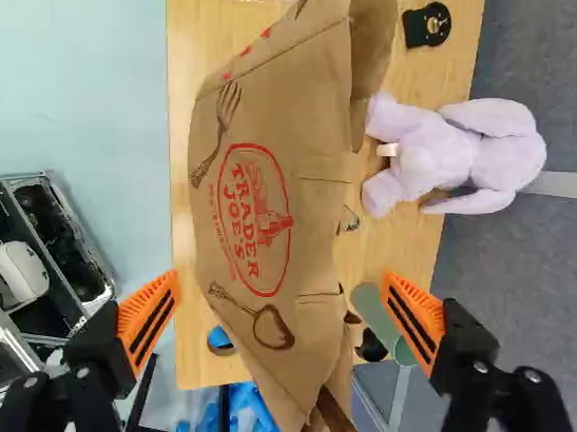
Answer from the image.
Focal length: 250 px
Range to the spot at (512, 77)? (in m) 0.504
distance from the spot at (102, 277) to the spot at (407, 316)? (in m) 1.192
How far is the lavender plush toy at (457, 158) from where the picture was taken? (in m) 0.441
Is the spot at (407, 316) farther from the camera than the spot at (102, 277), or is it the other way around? spot at (102, 277)
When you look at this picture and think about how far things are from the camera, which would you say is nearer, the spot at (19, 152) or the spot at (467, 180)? spot at (467, 180)
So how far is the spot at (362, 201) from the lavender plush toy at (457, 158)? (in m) 0.179
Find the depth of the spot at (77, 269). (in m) 0.931
